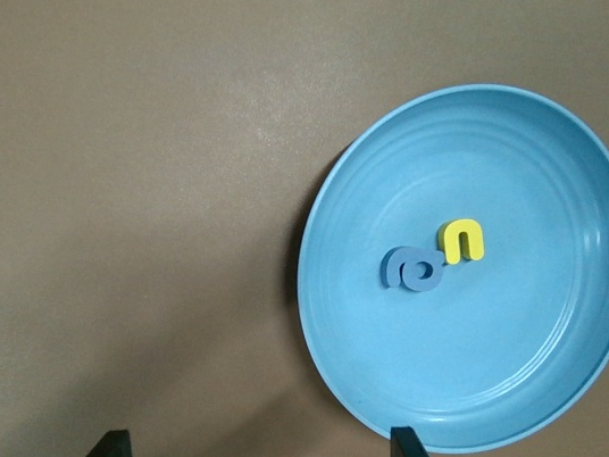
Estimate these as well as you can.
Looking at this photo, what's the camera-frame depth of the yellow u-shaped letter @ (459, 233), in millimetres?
approx. 247 mm
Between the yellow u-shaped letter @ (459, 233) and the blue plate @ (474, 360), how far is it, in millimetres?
approx. 77 mm
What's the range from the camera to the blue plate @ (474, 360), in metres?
approx. 0.260 m
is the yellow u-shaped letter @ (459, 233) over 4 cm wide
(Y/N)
N
